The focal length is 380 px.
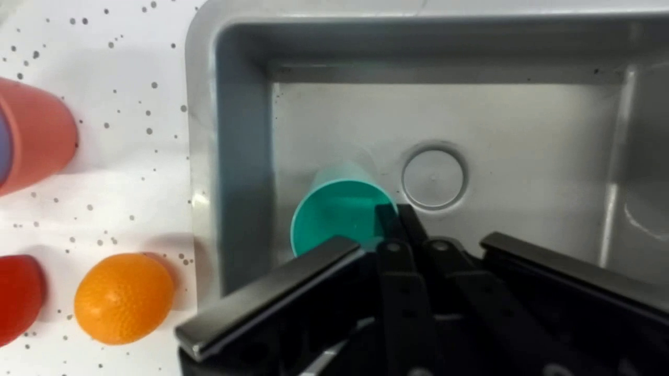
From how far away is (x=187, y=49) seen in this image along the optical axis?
0.588 ft

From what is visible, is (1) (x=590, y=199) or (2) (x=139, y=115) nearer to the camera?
(2) (x=139, y=115)

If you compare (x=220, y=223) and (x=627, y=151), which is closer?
(x=220, y=223)

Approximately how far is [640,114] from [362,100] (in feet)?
0.495

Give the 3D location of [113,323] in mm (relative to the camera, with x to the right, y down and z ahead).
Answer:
(-97, 60, 168)

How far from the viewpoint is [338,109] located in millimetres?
240

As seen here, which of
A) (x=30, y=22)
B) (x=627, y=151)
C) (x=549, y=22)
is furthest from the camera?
(x=627, y=151)

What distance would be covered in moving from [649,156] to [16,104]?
0.303 metres

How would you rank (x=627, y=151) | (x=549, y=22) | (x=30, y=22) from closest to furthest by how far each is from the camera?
(x=549, y=22) < (x=30, y=22) < (x=627, y=151)

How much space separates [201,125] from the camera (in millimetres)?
185

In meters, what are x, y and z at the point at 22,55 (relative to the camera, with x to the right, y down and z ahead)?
(-0.156, -0.067, 0.193)

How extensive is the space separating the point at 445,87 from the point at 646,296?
162 mm

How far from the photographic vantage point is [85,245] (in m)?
0.207

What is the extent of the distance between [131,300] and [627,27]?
24.8 centimetres

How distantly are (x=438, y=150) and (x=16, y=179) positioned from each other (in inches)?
8.49

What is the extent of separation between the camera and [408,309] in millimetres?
88

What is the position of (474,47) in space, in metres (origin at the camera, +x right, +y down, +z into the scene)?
(0.074, -0.074, 0.202)

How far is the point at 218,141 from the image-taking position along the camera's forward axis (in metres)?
0.188

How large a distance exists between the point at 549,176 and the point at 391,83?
0.109 metres

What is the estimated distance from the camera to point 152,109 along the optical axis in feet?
0.621

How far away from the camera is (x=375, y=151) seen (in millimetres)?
242

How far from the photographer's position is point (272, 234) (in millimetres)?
255
